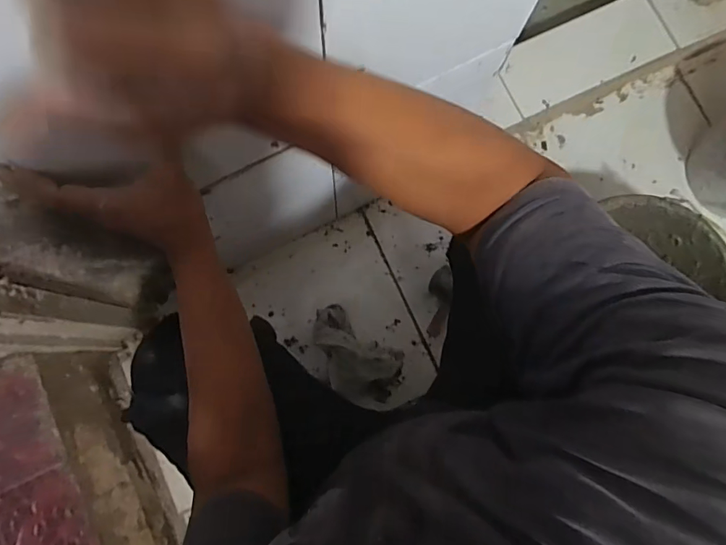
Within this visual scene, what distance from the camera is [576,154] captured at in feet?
3.038

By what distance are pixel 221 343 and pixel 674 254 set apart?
0.741m

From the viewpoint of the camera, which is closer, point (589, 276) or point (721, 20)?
point (589, 276)

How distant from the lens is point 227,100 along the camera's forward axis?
200mm

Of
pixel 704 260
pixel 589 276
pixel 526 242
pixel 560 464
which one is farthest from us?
pixel 704 260

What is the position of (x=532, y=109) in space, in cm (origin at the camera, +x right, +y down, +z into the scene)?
(33.0, -31.7, 91.3)

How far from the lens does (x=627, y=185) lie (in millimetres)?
910

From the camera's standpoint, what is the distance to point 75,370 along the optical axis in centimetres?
75.8

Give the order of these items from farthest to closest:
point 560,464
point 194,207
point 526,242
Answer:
1. point 194,207
2. point 526,242
3. point 560,464

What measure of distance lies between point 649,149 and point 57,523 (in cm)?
127.8

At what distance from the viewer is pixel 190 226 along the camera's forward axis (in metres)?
0.399

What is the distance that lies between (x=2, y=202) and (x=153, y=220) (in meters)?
0.152

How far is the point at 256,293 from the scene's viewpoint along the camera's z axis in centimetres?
85.2

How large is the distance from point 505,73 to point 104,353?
35.79 inches

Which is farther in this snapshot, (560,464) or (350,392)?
(350,392)

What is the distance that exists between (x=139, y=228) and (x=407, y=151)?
0.236m

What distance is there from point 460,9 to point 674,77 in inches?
28.42

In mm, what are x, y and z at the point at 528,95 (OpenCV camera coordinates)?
(323, -345, 914)

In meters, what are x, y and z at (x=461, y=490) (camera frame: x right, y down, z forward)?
(0.056, 0.125, 0.262)

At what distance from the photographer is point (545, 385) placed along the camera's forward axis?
0.857 feet

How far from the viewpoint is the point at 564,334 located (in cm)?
25.2

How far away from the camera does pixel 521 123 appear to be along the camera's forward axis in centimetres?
91.0

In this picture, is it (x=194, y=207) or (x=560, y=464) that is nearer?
(x=560, y=464)
